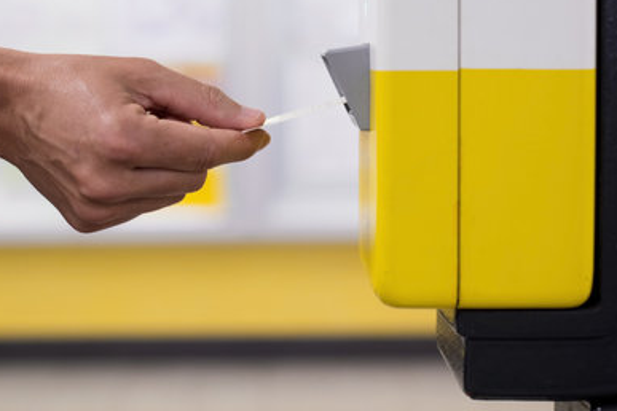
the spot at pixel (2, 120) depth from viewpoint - 32.8 in
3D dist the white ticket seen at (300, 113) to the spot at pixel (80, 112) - 5.5 in
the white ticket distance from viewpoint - 33.9 in
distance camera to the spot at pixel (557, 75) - 30.7 in
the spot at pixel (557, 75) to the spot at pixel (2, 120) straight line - 12.5 in
